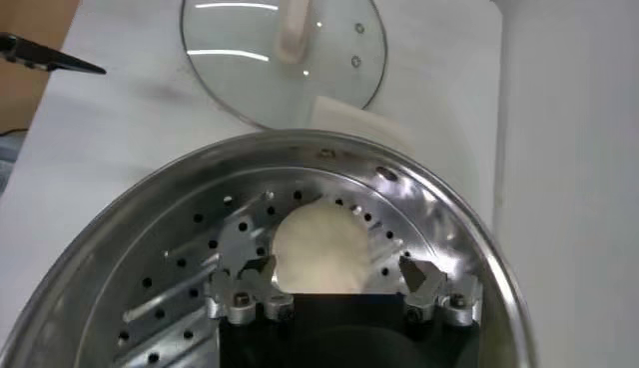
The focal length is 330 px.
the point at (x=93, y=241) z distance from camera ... 17.0 cm
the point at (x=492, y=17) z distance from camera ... 56.6 cm
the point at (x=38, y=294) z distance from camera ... 15.6 cm
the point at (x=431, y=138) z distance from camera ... 49.0 cm
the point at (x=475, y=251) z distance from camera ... 22.4 cm
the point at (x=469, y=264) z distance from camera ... 23.1 cm
